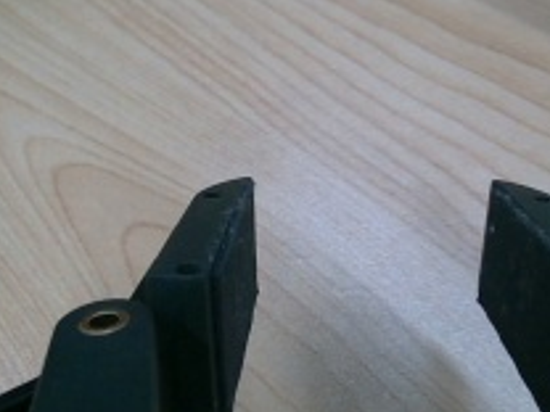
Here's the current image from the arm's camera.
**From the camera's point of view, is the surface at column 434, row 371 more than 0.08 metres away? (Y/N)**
Y

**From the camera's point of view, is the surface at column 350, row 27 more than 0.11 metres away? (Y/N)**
Y

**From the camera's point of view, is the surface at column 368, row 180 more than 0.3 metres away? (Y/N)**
N

